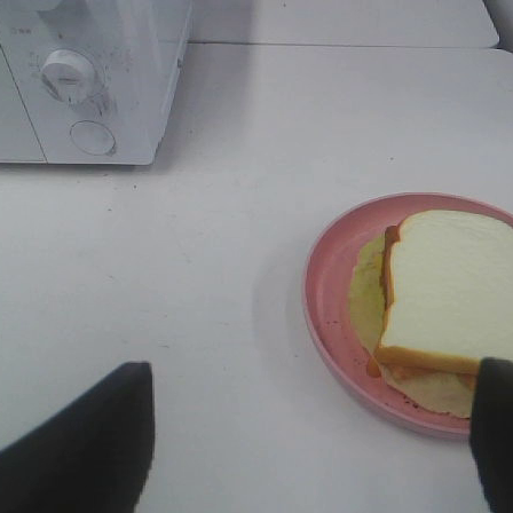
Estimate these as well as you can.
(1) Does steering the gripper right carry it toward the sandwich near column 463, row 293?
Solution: Yes.
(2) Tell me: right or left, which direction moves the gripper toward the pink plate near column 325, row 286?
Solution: right
